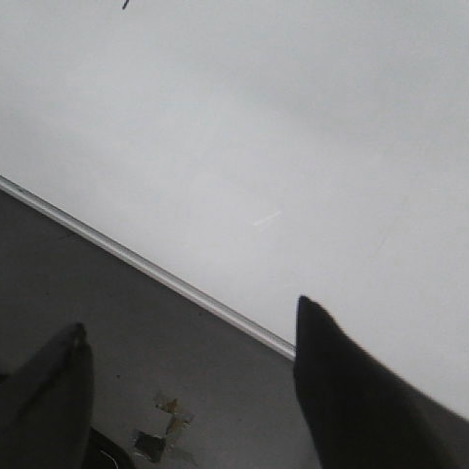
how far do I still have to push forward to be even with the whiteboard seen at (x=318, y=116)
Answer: The whiteboard seen at (x=318, y=116) is 10.7 in ahead.
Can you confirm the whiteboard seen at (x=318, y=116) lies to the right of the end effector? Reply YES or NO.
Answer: YES
